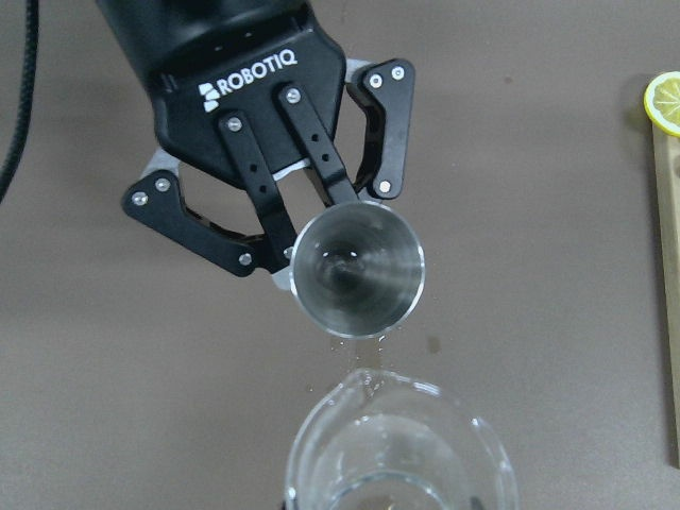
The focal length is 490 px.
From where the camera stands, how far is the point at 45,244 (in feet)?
1.206

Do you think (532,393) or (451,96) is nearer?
(532,393)

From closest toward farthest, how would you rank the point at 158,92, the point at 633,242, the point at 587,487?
the point at 158,92, the point at 587,487, the point at 633,242

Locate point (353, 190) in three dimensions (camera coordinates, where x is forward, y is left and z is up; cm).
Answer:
(19.6, -0.5, 2.5)

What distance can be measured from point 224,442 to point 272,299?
0.109 m

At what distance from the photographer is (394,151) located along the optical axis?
0.663 ft

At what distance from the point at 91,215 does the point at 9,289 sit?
0.079 meters

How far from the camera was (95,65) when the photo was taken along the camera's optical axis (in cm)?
39.2

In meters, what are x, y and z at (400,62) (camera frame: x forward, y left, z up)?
(0.198, -0.024, 0.077)

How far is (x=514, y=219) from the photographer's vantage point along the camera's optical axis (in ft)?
1.326

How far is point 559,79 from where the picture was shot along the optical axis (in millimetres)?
428

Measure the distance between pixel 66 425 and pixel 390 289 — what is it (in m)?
0.291

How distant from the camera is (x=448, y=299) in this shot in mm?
389

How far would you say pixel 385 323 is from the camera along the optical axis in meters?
0.176

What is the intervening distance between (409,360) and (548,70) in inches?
10.96

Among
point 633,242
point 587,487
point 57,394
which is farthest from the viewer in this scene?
point 633,242

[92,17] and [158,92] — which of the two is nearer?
[158,92]

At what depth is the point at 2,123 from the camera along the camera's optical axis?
14.88 inches

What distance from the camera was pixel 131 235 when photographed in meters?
0.375

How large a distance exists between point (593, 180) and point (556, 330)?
0.436ft

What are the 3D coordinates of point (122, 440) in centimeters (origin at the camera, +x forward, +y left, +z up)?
(35.2, 15.7, -13.4)

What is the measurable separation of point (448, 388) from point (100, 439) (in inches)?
10.17

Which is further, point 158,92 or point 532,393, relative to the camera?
point 532,393
